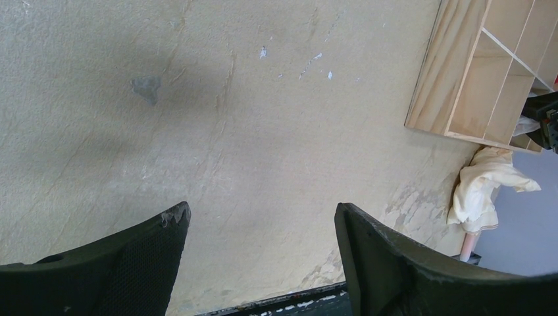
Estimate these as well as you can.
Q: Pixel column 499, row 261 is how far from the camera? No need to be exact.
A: 665 mm
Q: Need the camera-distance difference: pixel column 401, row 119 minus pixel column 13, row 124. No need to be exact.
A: 196 mm
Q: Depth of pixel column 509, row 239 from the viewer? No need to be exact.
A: 652 mm
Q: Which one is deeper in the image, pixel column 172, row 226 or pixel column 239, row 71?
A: pixel column 239, row 71
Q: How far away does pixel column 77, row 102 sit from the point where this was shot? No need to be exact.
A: 153 mm
